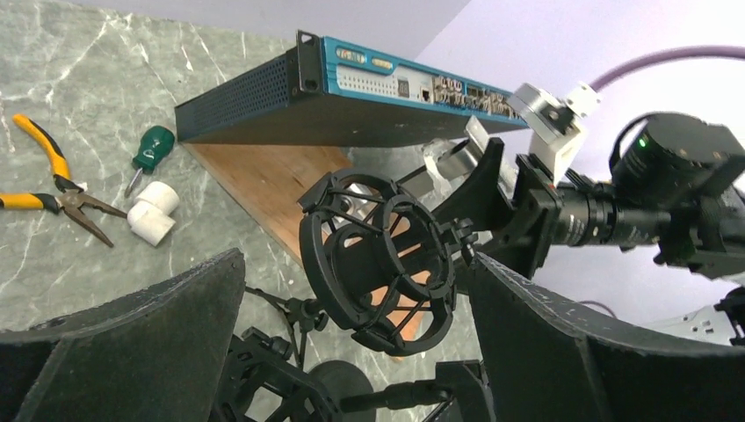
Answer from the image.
Prompt: Determine how far the end effector tips are from the pliers.
Response: Roughly 380 millimeters.

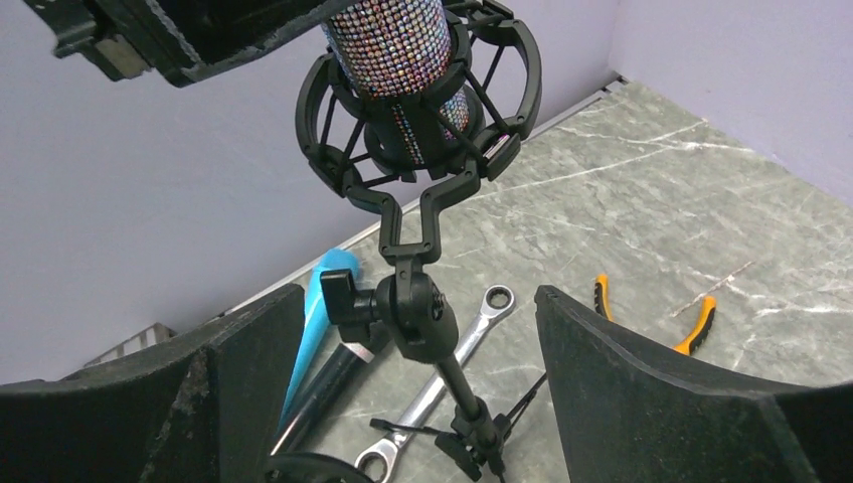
Prompt: Determine how far the end effector tips are from the shock mount.
Response: Roughly 22 millimeters.

